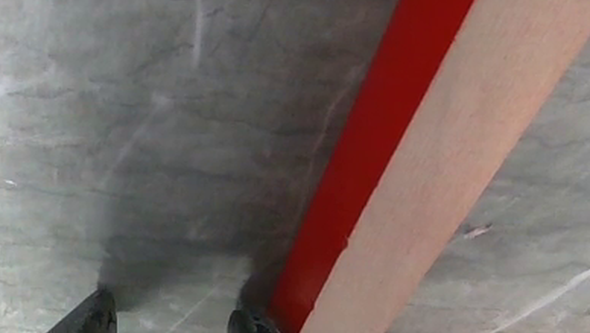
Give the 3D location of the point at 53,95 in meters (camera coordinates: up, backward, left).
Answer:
(0.012, -0.105, 0.040)

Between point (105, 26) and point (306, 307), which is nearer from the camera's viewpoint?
point (105, 26)

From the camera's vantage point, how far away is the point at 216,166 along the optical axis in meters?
0.119

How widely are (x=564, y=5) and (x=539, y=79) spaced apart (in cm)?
1.2

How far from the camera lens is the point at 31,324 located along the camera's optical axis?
0.483 feet

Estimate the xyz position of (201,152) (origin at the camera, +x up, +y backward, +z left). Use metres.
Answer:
(0.002, -0.116, 0.017)

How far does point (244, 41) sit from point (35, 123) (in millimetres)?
38

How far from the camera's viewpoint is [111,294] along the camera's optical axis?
0.455 ft

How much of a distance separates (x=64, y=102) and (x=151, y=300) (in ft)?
0.187

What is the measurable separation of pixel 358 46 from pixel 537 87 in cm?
2.7

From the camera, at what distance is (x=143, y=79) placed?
104 millimetres

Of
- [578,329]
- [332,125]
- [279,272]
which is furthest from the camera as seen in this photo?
[578,329]

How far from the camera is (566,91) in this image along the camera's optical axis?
116 millimetres

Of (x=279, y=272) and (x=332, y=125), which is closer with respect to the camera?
(x=332, y=125)

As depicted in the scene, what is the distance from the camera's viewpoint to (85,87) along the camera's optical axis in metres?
0.104

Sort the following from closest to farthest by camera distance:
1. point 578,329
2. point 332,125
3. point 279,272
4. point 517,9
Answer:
point 517,9, point 332,125, point 279,272, point 578,329

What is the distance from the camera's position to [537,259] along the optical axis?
146mm

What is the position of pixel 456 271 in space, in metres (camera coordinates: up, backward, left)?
(-0.023, -0.146, -0.034)

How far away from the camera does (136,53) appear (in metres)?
0.101

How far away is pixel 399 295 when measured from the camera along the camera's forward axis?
0.433ft

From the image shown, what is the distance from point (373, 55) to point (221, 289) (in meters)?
0.064
